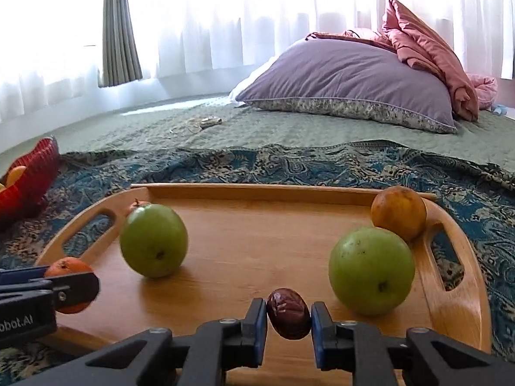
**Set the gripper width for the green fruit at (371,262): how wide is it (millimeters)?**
54 mm

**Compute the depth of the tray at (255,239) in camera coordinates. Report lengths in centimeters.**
29.7 cm

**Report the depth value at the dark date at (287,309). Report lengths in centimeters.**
12.3 cm

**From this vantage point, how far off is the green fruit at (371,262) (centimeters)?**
18.4 cm

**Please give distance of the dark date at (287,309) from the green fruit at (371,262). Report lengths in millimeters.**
79 mm

